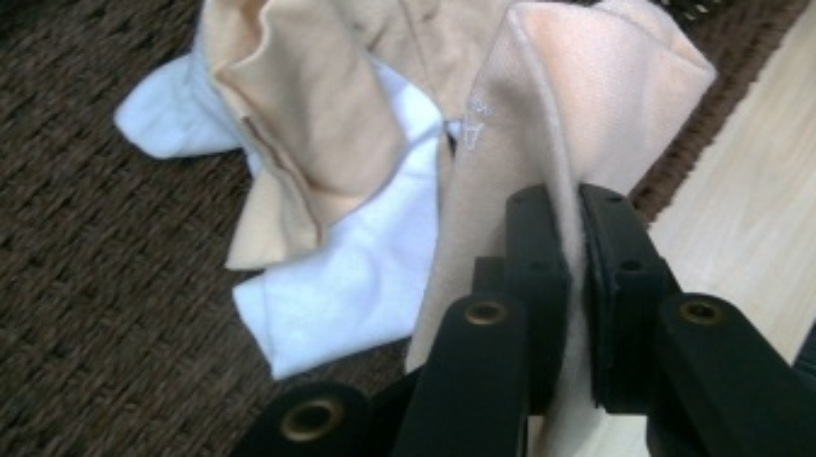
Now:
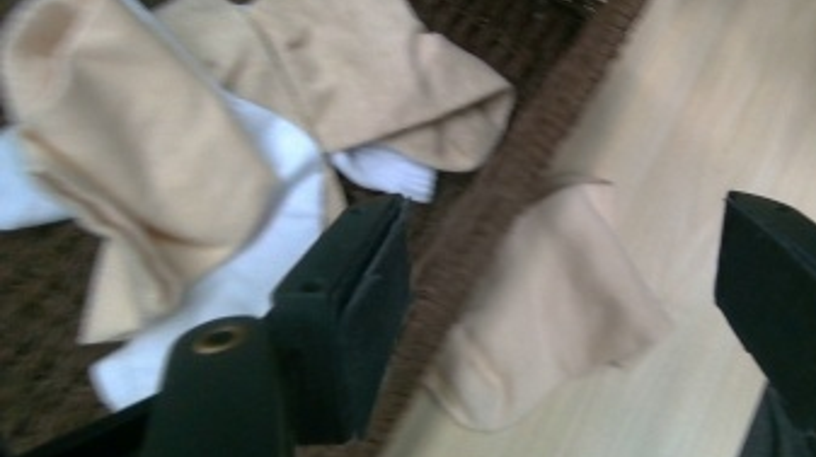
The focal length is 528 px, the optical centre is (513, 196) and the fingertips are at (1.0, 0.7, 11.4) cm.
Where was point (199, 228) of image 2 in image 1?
[341, 178]
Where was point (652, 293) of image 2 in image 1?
[708, 277]
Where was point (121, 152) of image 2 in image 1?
[295, 104]
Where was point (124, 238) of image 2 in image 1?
[293, 182]
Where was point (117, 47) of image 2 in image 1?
[304, 8]
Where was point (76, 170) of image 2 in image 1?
[264, 118]
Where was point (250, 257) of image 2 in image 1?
[375, 208]
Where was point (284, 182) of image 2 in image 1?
[410, 144]
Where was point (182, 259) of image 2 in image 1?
[323, 205]
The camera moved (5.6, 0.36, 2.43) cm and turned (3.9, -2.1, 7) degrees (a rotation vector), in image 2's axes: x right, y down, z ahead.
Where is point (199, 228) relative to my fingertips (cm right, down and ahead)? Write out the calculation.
In image 1: (341, 178)
Lens distortion: small
Without the rotation = (341, 178) rotated by (-3.9, 2.1, -7) degrees = (363, 234)
Shift in x = 363 - 199 = 164 px
Pixels from centre = 363 - 513 = -150 px
Depth = (focal length * move right - pixels from centre * move ahead) / shift = (528 * 5.6 - (-150) * 2.43) / 164 = (2956.8 - (-364.5)) / 164 = 3321.3 / 164 = 20.3 cm
Right of the camera = (x - centre x) * depth / focal length = (199 - 513) * 20.3 / 528 = -12.1 cm
Down from the camera = (y - centre y) * depth / focal length = (228 - 196) * 20.3 / 528 = 1.2 cm
Offset = (right, down, depth) - fingertips = (-12.1, 1.2, 20.3) - (1.0, 0.7, 11.4) = (-13.1, 0.5, 8.9) cm
Is that point where the fingertips would close? no
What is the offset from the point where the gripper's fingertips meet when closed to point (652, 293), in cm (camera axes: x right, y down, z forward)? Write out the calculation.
In image 1: (708, 277)
Lens distortion: small
Without the rotation = (708, 277) rotated by (-3.9, 2.1, -7) degrees = (744, 289)
Shift in x = 744 - 652 = 92 px
Pixels from centre = 744 - 513 = 231 px
Depth = (focal length * move right - pixels from centre * move ahead) / shift = (528 * 5.6 - 231 * 2.43) / 92 = (2956.8 - 561.33) / 92 = 2395.47 / 92 = 26.0 cm
Right of the camera = (x - centre x) * depth / focal length = (652 - 513) * 26.0 / 528 = 6.8 cm
Down from the camera = (y - centre y) * depth / focal length = (293 - 196) * 26.0 / 528 = 4.8 cm
Offset = (right, down, depth) - fingertips = (6.8, 4.8, 26.0) - (1.0, 0.7, 11.4) = (5.8, 4.1, 14.6) cm
Is that point where the fingertips would close? no
